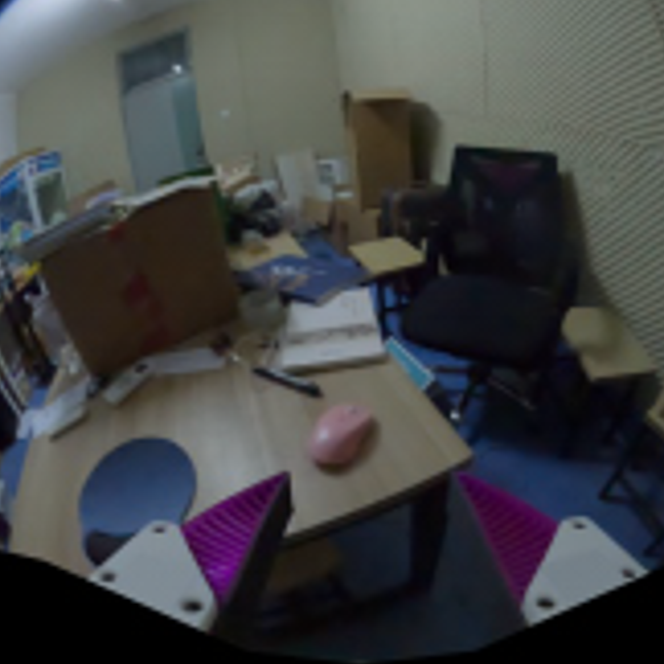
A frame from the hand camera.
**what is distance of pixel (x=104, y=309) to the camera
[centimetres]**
It's about 65.0 centimetres away.

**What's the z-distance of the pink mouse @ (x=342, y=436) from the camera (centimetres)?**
It's about 43.4 centimetres away.

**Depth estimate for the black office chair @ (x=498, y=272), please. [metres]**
Estimated at 1.329 metres.

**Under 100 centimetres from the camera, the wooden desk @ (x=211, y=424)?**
Yes

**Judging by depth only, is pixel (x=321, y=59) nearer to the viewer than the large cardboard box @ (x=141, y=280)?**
No

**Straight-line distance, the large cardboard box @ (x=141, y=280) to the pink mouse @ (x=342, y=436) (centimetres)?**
I'd say 52.7 centimetres.

